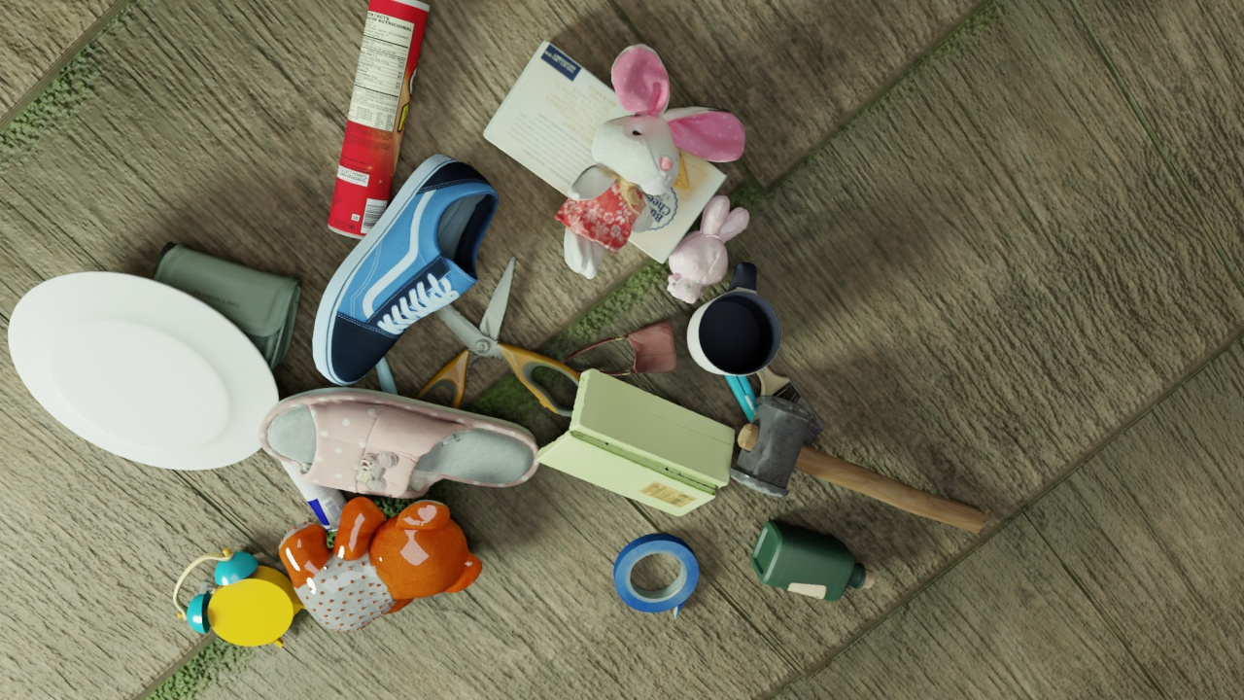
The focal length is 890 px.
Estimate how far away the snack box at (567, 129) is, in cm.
83.8
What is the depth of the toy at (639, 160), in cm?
77.7
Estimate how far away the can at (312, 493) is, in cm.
91.6
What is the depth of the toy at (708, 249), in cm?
87.9
